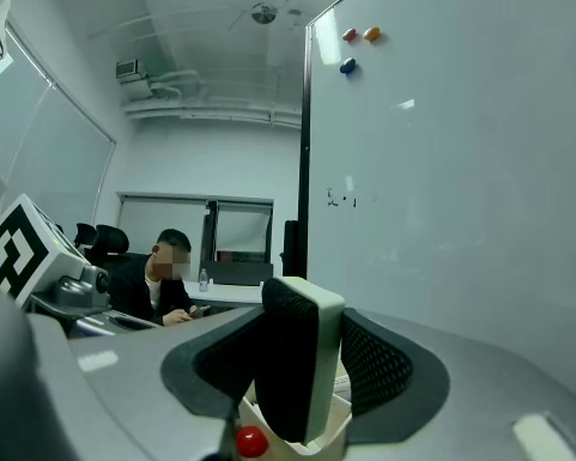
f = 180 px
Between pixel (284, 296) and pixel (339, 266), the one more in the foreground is pixel (284, 296).
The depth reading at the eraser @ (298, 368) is 0.085 m.
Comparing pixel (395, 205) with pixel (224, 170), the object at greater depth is pixel (224, 170).
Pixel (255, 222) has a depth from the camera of 2.342 m.
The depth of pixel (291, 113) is 1.952 m.
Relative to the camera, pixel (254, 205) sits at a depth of 2.298 m.
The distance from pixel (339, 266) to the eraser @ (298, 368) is 0.128 m.
